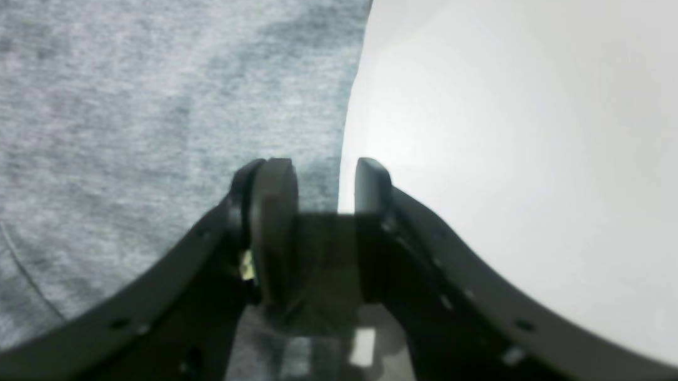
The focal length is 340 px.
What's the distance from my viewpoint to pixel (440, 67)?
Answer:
Approximately 108 mm.
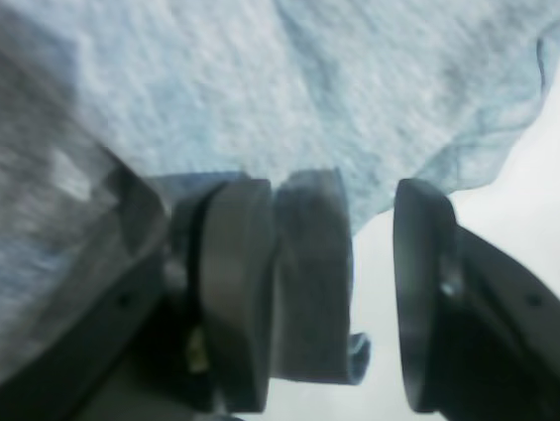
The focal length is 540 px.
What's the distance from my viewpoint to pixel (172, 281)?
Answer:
Approximately 85 mm.
